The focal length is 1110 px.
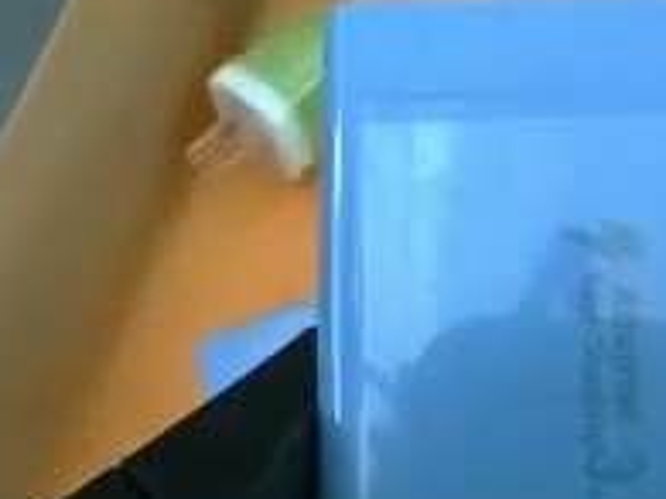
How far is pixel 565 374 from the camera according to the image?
84mm

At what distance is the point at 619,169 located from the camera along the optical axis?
0.09 m

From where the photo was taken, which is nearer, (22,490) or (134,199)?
(22,490)

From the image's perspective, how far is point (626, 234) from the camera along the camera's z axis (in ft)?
0.28

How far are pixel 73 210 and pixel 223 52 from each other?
3.21 inches

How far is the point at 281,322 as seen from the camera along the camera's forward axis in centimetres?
24.4

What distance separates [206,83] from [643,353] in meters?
0.24

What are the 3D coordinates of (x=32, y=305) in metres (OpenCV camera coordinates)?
(-0.061, 0.011, 0.239)

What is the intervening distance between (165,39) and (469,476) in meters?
0.22

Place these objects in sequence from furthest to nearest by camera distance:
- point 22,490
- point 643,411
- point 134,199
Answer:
point 134,199 → point 22,490 → point 643,411

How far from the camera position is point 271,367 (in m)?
0.10

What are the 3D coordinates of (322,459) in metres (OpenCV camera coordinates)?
(0.000, 0.016, 0.087)

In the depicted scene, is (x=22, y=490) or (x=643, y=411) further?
(x=22, y=490)

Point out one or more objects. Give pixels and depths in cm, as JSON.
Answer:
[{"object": "blue plug-in charger block", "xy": [595, 384], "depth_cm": 8.3}]

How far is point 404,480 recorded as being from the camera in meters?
0.08

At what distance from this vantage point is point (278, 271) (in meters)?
0.28

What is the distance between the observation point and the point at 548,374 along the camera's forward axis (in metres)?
0.08

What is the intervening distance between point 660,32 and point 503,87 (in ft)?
0.05
